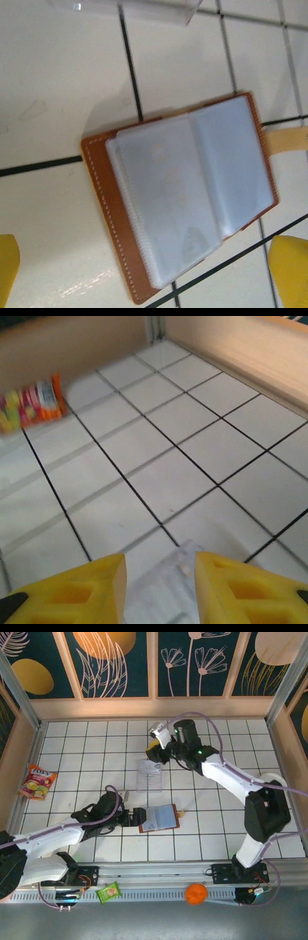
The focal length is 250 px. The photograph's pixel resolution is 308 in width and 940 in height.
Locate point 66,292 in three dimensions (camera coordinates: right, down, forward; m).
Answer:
(-0.046, 0.074, 0.131)

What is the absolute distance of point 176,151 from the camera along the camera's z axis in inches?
6.77

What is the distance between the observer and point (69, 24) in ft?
0.477

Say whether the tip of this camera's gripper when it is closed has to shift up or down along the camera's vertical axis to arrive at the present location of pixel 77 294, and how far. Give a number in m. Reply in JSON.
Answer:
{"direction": "down", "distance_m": 0.041}

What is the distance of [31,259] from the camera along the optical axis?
0.123 meters

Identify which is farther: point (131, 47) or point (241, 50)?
point (241, 50)

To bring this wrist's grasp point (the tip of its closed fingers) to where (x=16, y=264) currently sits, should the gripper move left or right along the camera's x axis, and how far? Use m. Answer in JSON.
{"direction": "left", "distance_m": 0.047}

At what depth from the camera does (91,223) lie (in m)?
0.142

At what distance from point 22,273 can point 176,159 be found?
0.360 feet

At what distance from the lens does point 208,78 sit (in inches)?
8.10

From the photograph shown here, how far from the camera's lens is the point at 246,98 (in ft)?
0.734

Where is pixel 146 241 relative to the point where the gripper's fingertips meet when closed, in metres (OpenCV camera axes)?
(-0.001, 0.017, 0.058)

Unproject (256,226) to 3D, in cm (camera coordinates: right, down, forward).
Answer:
(8.8, 6.3, 22.2)

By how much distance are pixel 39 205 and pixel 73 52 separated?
89mm

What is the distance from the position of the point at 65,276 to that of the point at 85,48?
0.130m

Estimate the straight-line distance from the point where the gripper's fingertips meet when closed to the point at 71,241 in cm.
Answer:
6.0

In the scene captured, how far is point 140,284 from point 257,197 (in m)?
0.119

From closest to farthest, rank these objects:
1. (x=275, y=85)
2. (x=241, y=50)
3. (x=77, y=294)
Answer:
(x=77, y=294), (x=241, y=50), (x=275, y=85)

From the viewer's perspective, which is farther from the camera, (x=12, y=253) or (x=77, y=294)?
(x=77, y=294)

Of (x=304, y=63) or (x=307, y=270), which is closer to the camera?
(x=307, y=270)

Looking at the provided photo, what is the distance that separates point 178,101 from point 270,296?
0.611 feet

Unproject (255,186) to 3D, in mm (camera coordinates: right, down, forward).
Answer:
(84, 27, 213)

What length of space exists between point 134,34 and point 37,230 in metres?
0.136

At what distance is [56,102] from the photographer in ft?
0.451

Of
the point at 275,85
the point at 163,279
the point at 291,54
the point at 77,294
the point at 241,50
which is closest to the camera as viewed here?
the point at 77,294

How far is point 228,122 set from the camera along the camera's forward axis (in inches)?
7.99

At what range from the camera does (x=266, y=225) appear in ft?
0.753
